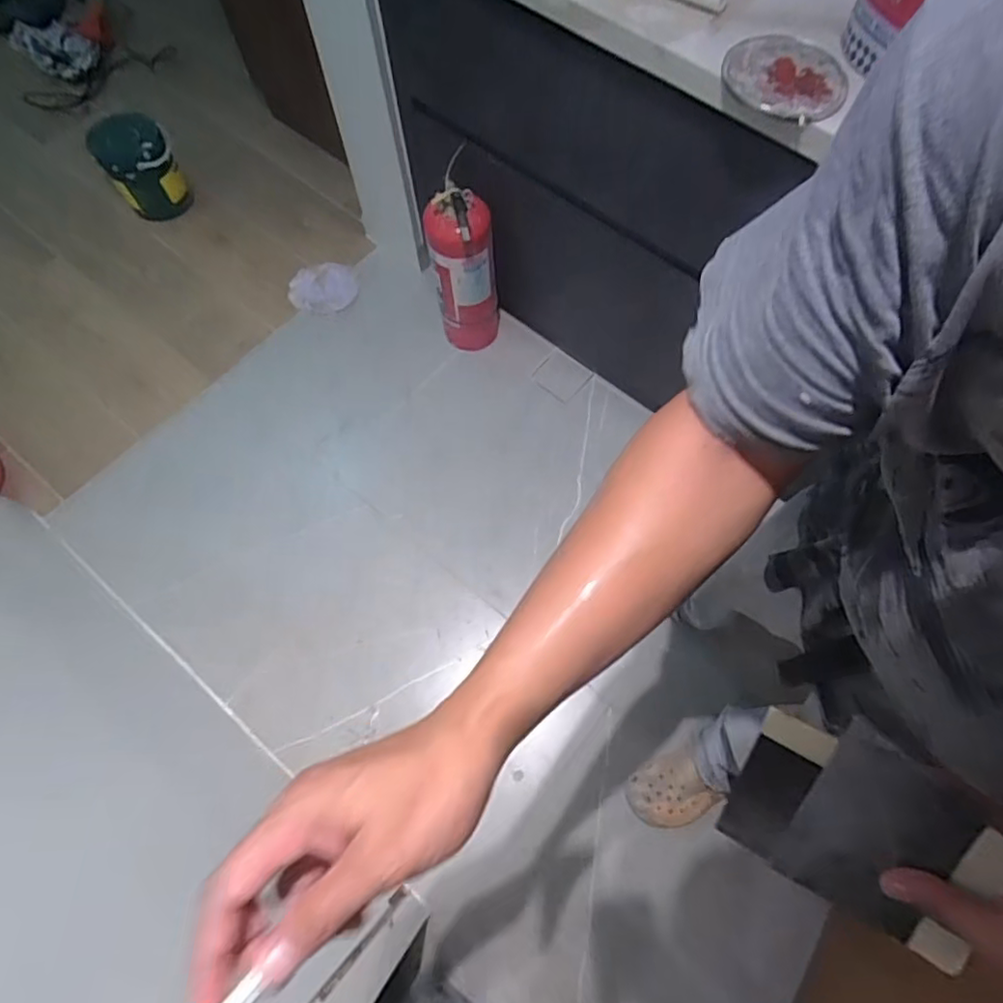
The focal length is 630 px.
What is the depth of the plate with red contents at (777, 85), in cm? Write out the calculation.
Endpoints: (724, 55), (845, 101)
Real size ≈ 15.9 cm
Size in the image = √((845 - 724)² + (101 - 55)²) = 129 px
Distance from the camera = focal length × real size / size in the image = 630 × 15.9 / 129 = 77.7 cm
